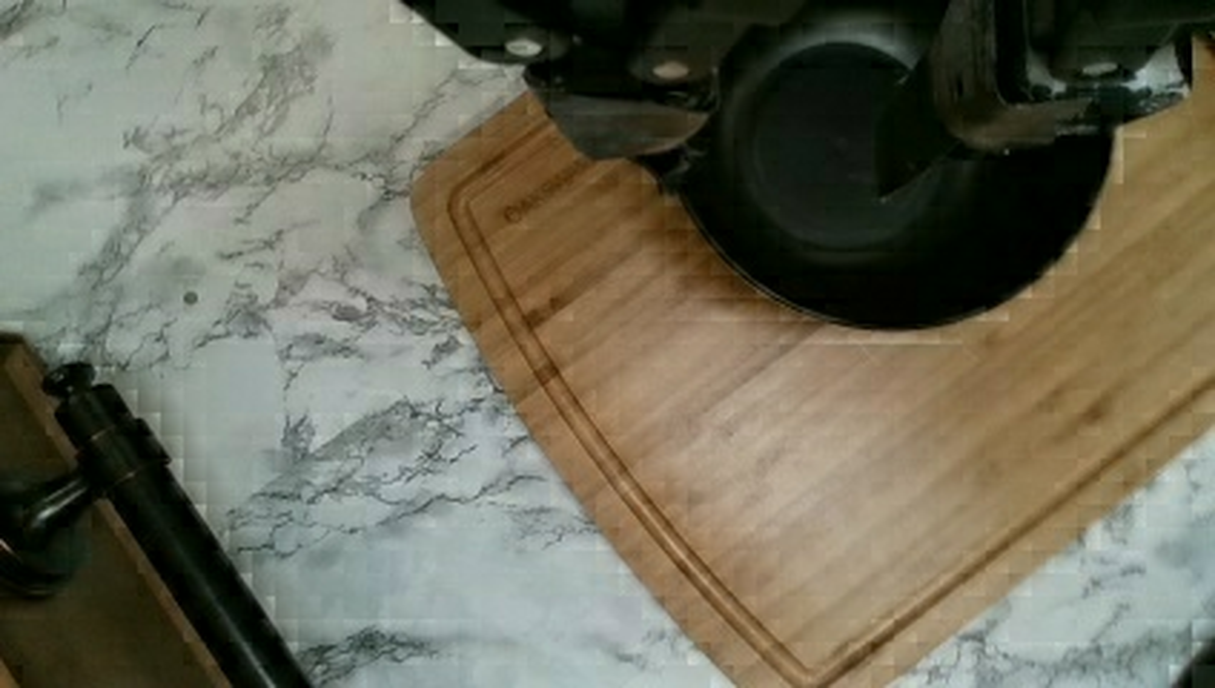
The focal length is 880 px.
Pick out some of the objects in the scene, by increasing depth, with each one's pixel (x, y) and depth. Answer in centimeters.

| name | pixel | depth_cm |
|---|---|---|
| black metal handle | [121, 460] | 31.0 |
| wooden cutting board | [812, 503] | 37.6 |
| black frying pan | [780, 182] | 37.7 |

